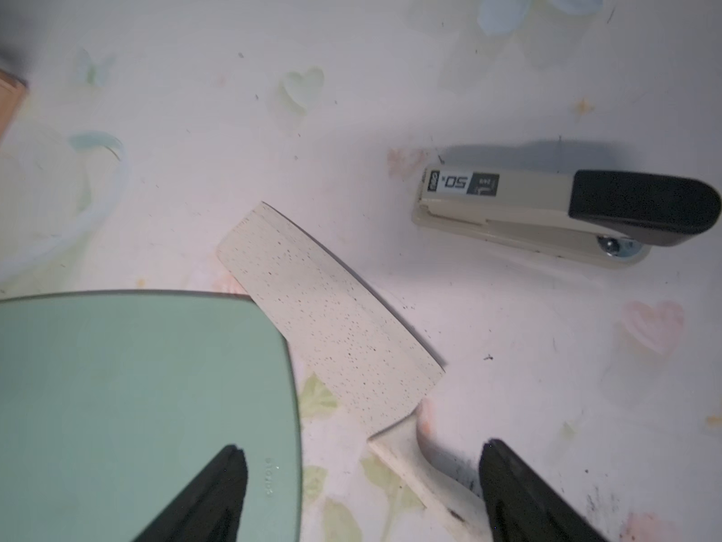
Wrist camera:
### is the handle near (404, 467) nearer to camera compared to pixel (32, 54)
yes

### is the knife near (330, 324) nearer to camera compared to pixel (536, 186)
no

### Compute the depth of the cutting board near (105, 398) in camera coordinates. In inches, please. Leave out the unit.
9.1

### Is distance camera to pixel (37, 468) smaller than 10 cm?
no

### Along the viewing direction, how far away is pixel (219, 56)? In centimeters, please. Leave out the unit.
26.5

